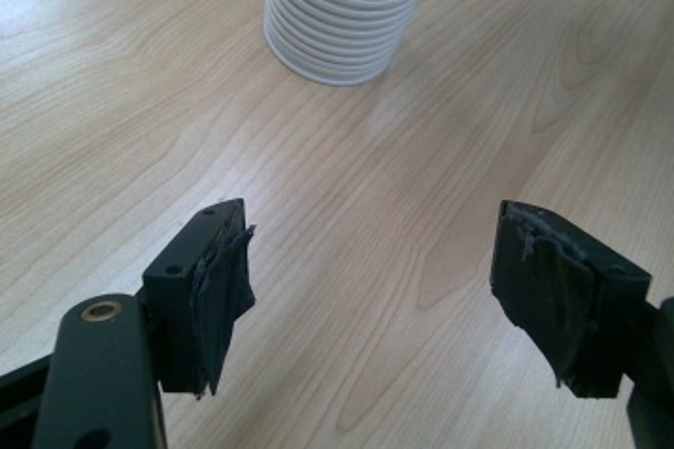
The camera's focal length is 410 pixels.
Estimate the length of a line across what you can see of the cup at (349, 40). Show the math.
Actual size ≈ 6.6 cm
Edges: (267, 40), (399, 40)
Size in pixels = 399 - 267 = 132 px
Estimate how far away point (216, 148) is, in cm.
18.3
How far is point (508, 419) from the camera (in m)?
0.16
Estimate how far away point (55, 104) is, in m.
0.18
